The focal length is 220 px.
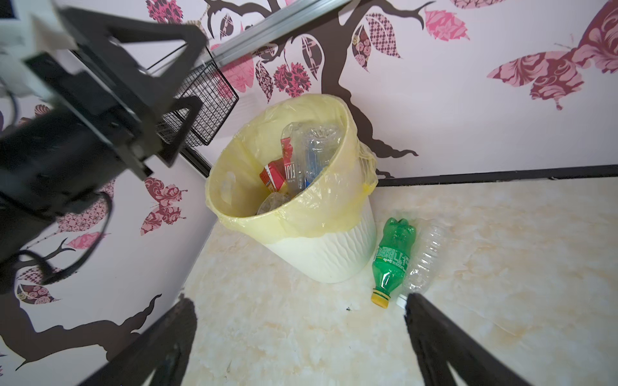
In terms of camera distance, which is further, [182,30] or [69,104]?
[182,30]

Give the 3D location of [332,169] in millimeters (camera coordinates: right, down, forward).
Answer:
(39, -16, 264)

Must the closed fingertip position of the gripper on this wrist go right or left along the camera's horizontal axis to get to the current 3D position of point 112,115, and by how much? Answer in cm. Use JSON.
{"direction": "left", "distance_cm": 11.7}

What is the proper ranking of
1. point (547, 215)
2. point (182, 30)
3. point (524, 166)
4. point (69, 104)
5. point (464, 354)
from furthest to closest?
point (524, 166) → point (547, 215) → point (182, 30) → point (69, 104) → point (464, 354)

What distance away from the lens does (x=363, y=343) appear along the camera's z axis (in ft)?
1.300

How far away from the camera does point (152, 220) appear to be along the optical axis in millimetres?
686

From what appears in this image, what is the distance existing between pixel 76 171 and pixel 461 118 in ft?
1.891

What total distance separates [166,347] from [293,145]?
38.3cm

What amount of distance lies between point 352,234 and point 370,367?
21.6 cm

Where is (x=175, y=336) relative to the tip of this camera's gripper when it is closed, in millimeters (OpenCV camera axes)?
(-45, 3, -13)

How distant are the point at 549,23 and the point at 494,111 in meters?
0.136

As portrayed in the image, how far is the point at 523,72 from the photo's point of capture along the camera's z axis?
0.361 metres

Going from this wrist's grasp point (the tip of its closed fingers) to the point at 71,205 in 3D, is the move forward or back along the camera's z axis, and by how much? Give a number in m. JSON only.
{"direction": "forward", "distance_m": 0.057}

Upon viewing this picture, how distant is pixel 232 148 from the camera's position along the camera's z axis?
0.444 m

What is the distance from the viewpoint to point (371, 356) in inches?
14.94

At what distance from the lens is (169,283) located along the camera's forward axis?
72.1cm

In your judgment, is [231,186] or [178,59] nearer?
[178,59]

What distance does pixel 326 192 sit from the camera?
0.857 ft

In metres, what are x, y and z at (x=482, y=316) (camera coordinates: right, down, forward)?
(0.295, 0.201, 0.348)

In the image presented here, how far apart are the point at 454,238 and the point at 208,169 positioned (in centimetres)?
79.1

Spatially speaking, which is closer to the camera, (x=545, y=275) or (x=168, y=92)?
(x=168, y=92)

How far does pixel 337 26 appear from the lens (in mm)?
381

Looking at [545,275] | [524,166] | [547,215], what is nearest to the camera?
[545,275]

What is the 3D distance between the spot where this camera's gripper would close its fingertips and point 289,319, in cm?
45.0

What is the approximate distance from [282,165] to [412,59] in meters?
0.303

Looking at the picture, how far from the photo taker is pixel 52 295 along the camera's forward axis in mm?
500

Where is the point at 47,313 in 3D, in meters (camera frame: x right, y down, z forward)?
(-0.573, 0.279, 0.492)
